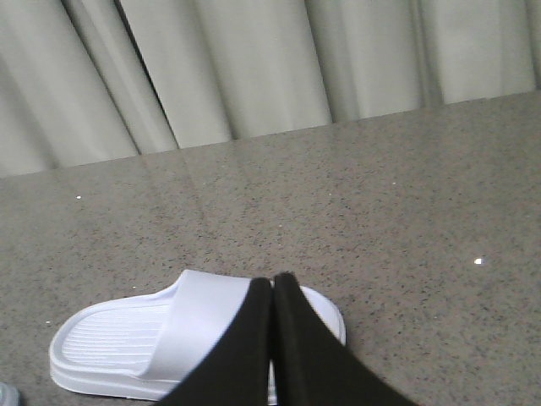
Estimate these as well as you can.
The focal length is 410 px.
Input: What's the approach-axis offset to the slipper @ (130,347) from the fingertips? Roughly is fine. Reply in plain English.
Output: Moving straight along its axis, the tool tip reaches the level of the slipper @ (130,347) after 17 cm.
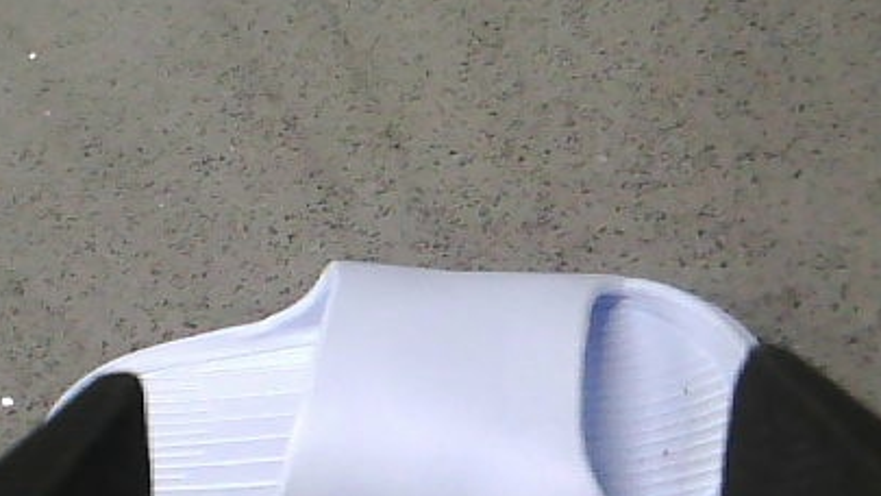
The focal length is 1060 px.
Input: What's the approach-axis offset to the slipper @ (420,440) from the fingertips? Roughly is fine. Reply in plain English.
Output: Moving straight along its axis, the tool tip reaches the level of the slipper @ (420,440) after 13 cm.
